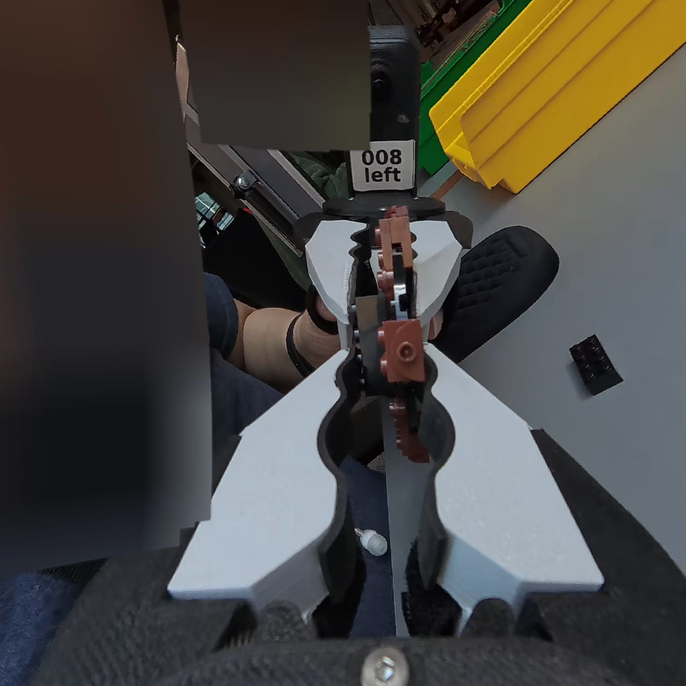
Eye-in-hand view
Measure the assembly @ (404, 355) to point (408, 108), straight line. A string stretched from the assembly @ (404, 355) to point (408, 108) would measure 0.186 m.
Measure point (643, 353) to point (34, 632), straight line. A string stretched from point (643, 353) to point (34, 632) would measure 0.291 m.
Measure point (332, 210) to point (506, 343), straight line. A string stretched from point (332, 210) to point (506, 343) would measure 0.150 m.
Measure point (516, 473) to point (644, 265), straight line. A string stretched from point (516, 473) to point (644, 265) would measure 0.227 m.
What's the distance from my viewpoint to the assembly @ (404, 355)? The image puts the assembly @ (404, 355) at a depth of 0.111 m.
